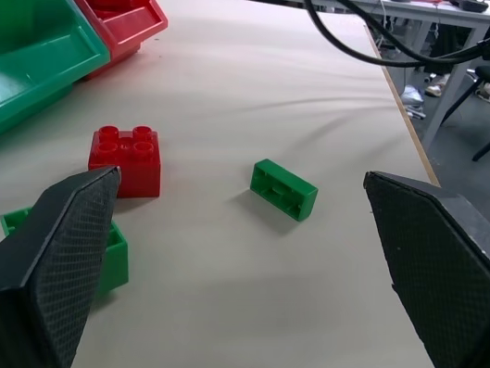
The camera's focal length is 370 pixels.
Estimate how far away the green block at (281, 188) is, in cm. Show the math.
Physical size ≈ 3.5 cm
Edge pixels: (253, 172), (312, 207)
Size in pixels = √((312 - 253)² + (207 - 172)²) = 69 px
Distance from the camera = focal length · physical size / size in pixels = 370 · 3.5 / 69 = 18.8 cm
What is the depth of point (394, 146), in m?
0.259
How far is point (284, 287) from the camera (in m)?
0.144
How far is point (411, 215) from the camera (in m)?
0.080
